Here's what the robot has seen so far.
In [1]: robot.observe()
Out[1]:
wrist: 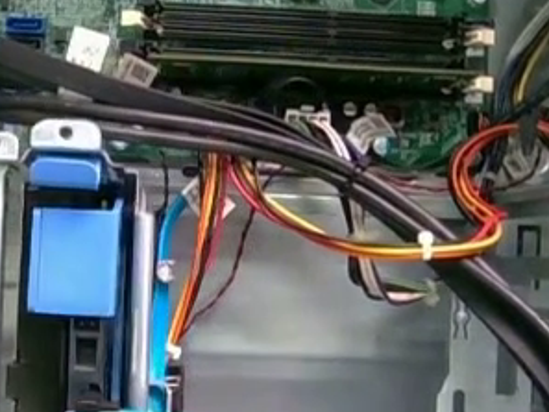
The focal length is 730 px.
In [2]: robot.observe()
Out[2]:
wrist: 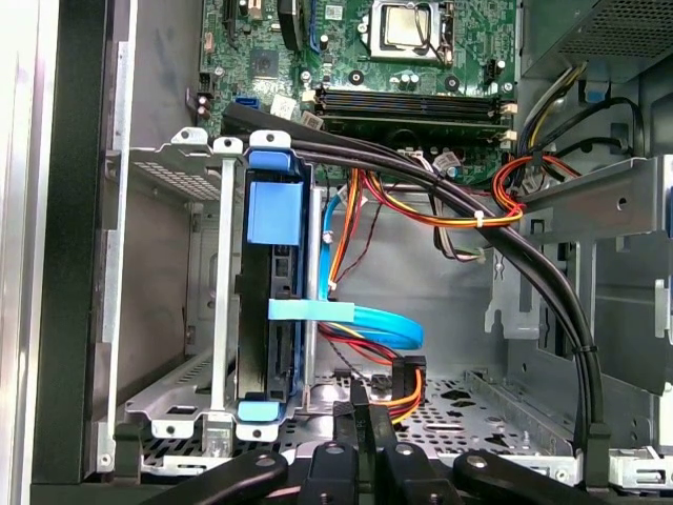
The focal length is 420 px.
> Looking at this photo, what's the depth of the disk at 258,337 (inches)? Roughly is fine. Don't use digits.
seven inches
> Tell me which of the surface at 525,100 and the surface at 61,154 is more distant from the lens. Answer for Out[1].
the surface at 525,100
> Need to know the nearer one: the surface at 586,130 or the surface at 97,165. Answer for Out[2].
the surface at 97,165
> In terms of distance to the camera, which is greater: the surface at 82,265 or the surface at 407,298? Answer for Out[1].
the surface at 407,298
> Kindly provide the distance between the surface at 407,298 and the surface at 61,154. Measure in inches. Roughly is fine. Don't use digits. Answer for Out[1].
seven inches
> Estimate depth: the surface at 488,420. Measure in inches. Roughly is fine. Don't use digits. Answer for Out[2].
nine inches
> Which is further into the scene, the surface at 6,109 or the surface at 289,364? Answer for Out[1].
the surface at 289,364
